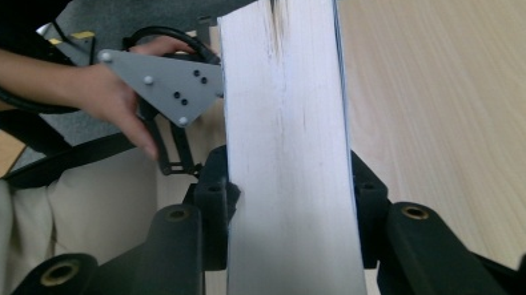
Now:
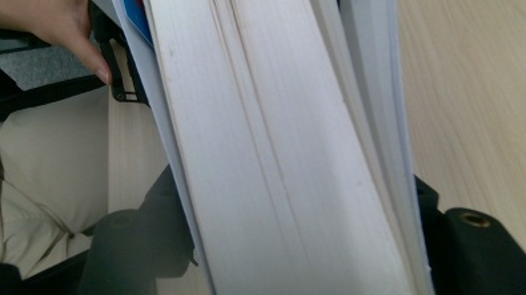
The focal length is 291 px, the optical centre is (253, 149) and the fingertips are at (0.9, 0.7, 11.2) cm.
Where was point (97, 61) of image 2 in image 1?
[144, 139]
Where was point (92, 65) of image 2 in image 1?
[139, 142]
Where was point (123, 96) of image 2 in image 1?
[169, 169]
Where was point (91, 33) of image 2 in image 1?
[137, 108]
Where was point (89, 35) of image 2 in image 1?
[135, 110]
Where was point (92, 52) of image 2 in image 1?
[139, 129]
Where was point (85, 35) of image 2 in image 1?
[132, 111]
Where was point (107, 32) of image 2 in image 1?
[151, 113]
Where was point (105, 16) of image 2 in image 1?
[149, 103]
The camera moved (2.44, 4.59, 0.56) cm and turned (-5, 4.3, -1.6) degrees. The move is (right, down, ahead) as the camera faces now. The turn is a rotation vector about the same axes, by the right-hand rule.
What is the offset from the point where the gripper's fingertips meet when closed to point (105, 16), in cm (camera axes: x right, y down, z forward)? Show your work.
In image 1: (149, 103)
Lens distortion: small
Corrected for the turn = (149, 103) rotated by (5, -4.3, 1.6) degrees = (123, 71)
Parallax in y = 71 - 16 = 55 px
Pixels from centre = 71 - 149 = -78 px
Depth = (focal length · move down - pixels from centre · move ahead) / parallax = (291 · 4.59 - (-78) · 0.56) / 55 = (1335.69 - (-43.68)) / 55 = 1379.37 / 55 = 25.1 cm
Right of the camera ≈ -12.9 cm
Down from the camera ≈ -11.7 cm
Offset = (right, down, depth) - fingertips = (-12.9, -11.7, 25.1) - (0.9, 0.7, 11.2) = (-13.8, -12.4, 13.9) cm
Would the fingertips close on that exact spot? no
